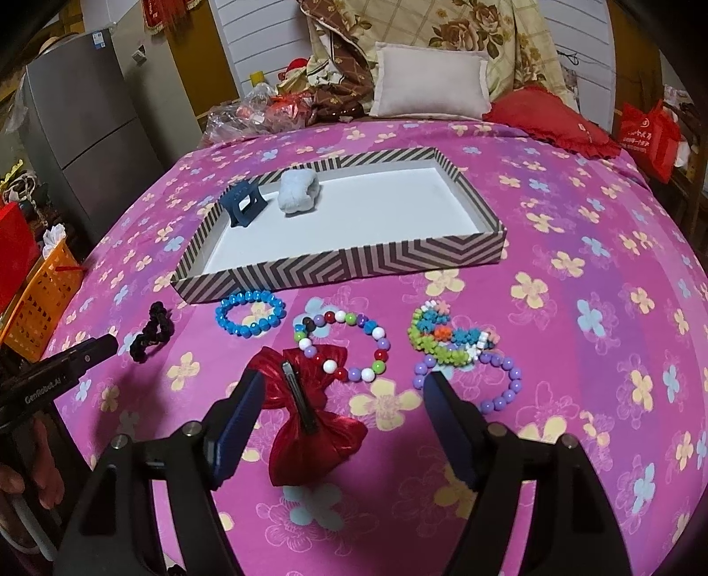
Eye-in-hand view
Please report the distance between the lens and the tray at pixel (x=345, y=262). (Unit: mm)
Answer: 222 mm.
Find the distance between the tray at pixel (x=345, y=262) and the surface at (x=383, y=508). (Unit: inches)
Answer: 7.3 in.
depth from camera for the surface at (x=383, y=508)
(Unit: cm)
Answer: 12.5 cm.
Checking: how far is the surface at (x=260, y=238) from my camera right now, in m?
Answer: 0.317 m.
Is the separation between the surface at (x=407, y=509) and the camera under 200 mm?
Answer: Yes.
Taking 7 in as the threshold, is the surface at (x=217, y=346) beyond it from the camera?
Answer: Yes.
